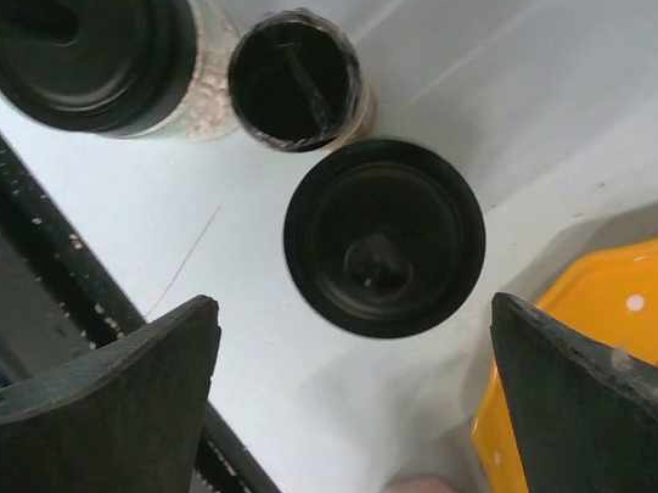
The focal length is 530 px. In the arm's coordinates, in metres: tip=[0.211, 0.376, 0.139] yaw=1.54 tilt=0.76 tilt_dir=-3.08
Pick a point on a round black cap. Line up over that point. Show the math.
Round black cap: at (384, 218)
Spot straight below the gripper: (356, 297)
Error right in the image ~ 0.008 m
Error up in the image ~ 0.024 m
Image right, in the arm's axes = (cos(yaw), sin(yaw)) = (cos(1.54), sin(1.54)) = (0.031, 1.000)
Image up, in the arm's axes = (-sin(yaw), cos(yaw)) = (-1.000, 0.031)
Move = error right * image right + error up * image up = 0.008 * (0.031, 1.000) + 0.024 * (-1.000, 0.031) = (-0.024, 0.009) m
Target = tip + move = (0.211, 0.376) + (-0.024, 0.009) = (0.187, 0.385) m
Distance to move = sqrt((-0.024)**2 + 0.009**2) = 0.026 m
Already lined up (within 0.02 m)? 0.026 >= 0.02, so no
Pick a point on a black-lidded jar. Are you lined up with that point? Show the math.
Black-lidded jar: at (106, 44)
Spot straight below the gripper: (356, 297)
Error right in the image ~ -0.072 m
Error up in the image ~ 0.075 m
Image right, in the arm's axes = (cos(yaw), sin(yaw)) = (cos(1.54), sin(1.54)) = (0.031, 1.000)
Image up, in the arm's axes = (-sin(yaw), cos(yaw)) = (-1.000, 0.031)
Move = error right * image right + error up * image up = -0.072 * (0.031, 1.000) + 0.075 * (-1.000, 0.031) = (-0.077, -0.070) m
Target = tip + move = (0.211, 0.376) + (-0.077, -0.070) = (0.134, 0.306) m
Distance to move = sqrt((-0.077)**2 + (-0.070)**2) = 0.104 m
Lined up (within 0.02 m)? 0.104 >= 0.02, so no
